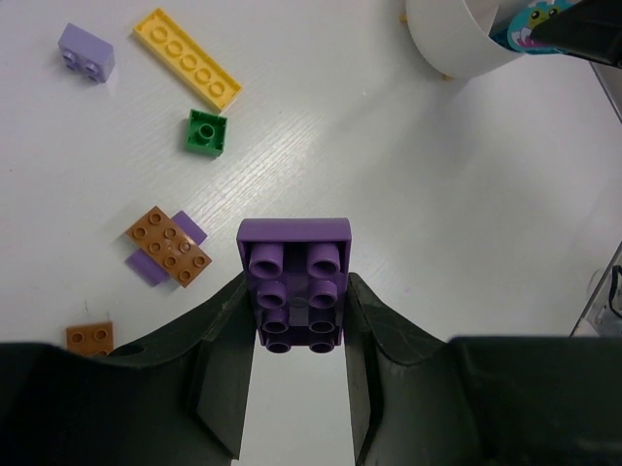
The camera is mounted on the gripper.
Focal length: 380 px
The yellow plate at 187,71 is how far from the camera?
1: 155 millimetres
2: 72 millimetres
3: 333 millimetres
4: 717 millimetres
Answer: 3
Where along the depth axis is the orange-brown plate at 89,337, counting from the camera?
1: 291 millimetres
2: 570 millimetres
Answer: 1
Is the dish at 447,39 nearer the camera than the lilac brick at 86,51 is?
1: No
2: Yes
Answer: 1
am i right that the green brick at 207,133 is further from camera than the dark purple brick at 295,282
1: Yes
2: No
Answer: 1
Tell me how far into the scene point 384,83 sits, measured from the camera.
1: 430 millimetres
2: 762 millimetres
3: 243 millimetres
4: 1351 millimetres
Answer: 1
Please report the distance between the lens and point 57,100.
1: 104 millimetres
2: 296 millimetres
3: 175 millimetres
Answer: 2
